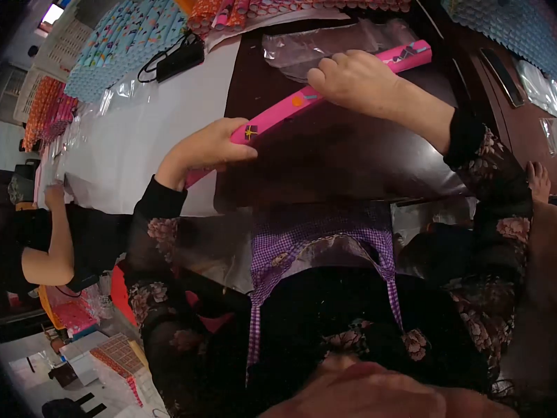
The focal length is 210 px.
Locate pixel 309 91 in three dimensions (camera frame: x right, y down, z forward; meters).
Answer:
(0.038, -0.150, 0.242)

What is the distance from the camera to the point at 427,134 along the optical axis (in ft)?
0.627

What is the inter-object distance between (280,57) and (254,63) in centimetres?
6.6

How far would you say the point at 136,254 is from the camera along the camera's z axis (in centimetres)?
41.9

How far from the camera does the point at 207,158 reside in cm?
26.7

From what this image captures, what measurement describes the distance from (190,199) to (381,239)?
464mm

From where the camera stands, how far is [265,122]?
267mm

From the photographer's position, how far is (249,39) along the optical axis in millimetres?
424

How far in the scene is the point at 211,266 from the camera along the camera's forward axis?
1159 millimetres

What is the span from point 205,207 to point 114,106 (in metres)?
0.588

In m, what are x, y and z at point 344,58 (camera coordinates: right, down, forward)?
(0.075, -0.178, 0.198)

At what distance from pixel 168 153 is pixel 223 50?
39.5 centimetres

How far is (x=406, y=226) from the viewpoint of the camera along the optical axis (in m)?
1.022

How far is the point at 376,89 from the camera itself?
19.2 centimetres

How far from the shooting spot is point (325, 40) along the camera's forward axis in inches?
15.12

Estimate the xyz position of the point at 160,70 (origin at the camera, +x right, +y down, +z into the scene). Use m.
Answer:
(-0.369, -0.421, 0.481)
